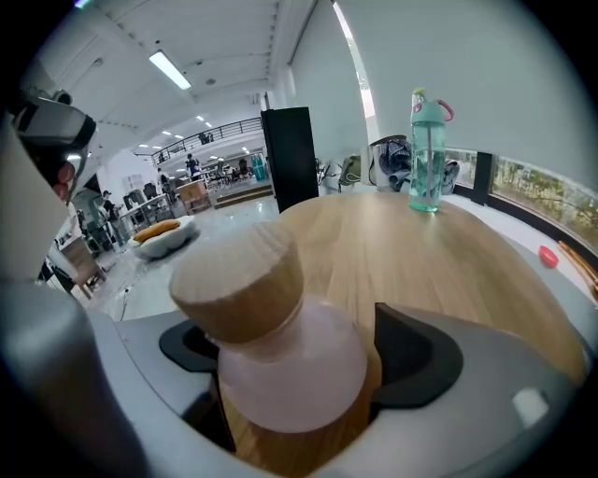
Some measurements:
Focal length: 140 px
Point (332, 162) to point (371, 135), how far, in cm? No need to be exact. 52 cm
Which is nearest the camera out of point (332, 162) and point (302, 138)? point (302, 138)
What's the camera's distance to point (322, 243), in cm? No need to be exact. 21 cm
Which of the two, point (391, 196) or point (244, 195), is further from the camera? point (244, 195)
How much extra depth does point (371, 135) have over point (380, 126), in cm? No need to be exact. 12 cm
Measure how far point (380, 126) and point (322, 243) are from each other. [cm] No need to be exact. 119 cm
